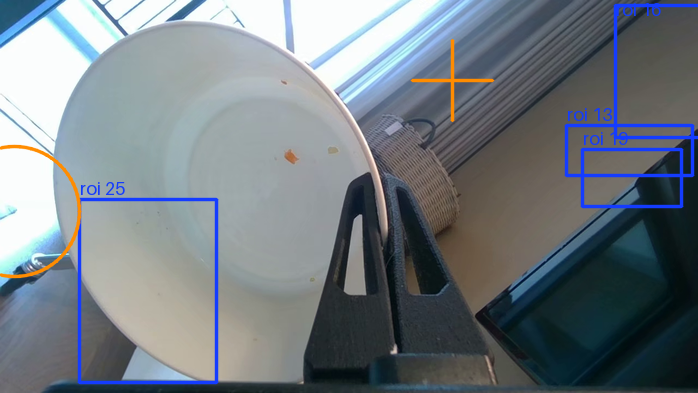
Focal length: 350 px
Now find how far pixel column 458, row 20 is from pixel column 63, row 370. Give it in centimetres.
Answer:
approx 158 centimetres
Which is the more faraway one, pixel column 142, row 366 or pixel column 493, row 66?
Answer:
That's pixel column 493, row 66.
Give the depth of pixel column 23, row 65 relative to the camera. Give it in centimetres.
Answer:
Somewhere near 143 centimetres.
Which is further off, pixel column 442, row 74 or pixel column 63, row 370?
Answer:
I think pixel column 442, row 74.
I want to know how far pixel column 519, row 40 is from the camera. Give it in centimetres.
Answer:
Close to 125 centimetres.
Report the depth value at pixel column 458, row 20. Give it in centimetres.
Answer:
Around 122 centimetres.
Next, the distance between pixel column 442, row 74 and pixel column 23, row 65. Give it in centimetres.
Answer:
They're about 167 centimetres apart.
